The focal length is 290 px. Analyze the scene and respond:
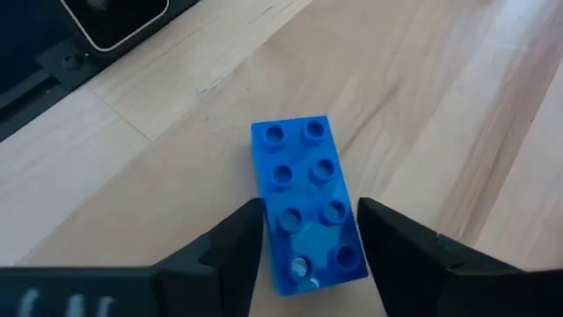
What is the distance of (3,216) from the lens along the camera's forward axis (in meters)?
0.11

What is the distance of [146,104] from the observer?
0.425ft

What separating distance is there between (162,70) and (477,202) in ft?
0.53

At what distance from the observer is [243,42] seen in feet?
0.49

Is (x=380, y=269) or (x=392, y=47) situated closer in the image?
(x=380, y=269)

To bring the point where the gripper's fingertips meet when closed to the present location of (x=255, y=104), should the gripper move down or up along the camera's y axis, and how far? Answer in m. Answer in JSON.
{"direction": "up", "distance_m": 0.045}

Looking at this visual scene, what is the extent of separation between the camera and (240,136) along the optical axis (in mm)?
129

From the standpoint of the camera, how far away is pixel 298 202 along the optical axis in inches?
4.00

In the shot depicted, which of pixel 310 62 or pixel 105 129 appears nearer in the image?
pixel 105 129

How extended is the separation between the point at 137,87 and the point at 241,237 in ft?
0.32

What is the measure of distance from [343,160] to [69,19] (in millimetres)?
124

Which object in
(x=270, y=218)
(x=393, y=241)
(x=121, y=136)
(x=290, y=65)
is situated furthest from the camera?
(x=290, y=65)

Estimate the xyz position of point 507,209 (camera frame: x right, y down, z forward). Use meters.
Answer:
(0.106, 0.023, 0.132)

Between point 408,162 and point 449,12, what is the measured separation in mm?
110

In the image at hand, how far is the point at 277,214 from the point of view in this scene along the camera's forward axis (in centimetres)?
9.9

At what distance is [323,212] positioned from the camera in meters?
0.10

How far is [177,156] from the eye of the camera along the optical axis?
0.402ft

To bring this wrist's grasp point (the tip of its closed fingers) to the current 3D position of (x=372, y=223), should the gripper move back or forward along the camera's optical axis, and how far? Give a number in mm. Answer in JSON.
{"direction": "back", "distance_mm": 18}

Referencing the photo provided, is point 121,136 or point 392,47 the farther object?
point 392,47

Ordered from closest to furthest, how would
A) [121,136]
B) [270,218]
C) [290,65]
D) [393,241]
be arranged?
[393,241] < [270,218] < [121,136] < [290,65]

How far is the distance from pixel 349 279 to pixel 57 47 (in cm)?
16.0

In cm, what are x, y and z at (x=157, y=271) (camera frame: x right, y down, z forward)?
(-1.5, 1.4, 3.5)

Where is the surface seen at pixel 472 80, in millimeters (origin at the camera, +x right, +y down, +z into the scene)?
(106, -45, 158)

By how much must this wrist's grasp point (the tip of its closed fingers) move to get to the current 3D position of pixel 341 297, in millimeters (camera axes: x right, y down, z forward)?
(13, 35, 2)

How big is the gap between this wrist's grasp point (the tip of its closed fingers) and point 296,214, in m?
0.01

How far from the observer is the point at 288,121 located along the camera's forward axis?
111 millimetres

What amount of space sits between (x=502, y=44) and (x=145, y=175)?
8.36 inches
